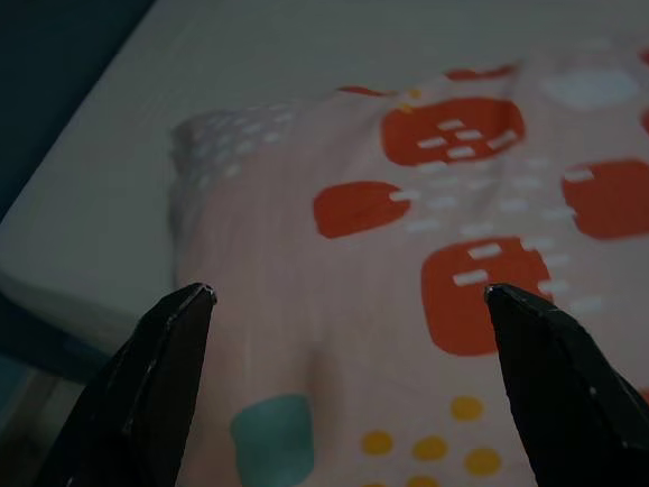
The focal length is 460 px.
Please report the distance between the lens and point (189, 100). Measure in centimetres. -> 62.6
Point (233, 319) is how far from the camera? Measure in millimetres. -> 274
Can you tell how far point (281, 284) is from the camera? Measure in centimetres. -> 27.3
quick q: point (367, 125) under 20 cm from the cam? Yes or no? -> no
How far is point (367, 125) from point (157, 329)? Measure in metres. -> 0.274
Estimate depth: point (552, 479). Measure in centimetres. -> 8.1
